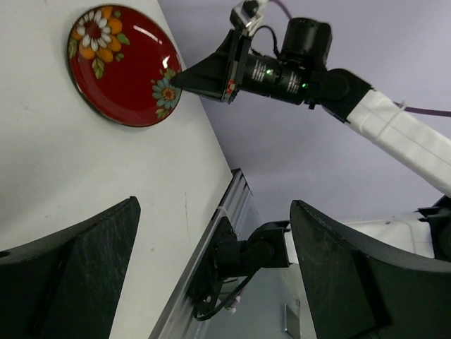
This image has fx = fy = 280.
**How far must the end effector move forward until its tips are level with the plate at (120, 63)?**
about 10.6 inches

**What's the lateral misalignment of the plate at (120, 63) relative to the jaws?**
5.5 inches left

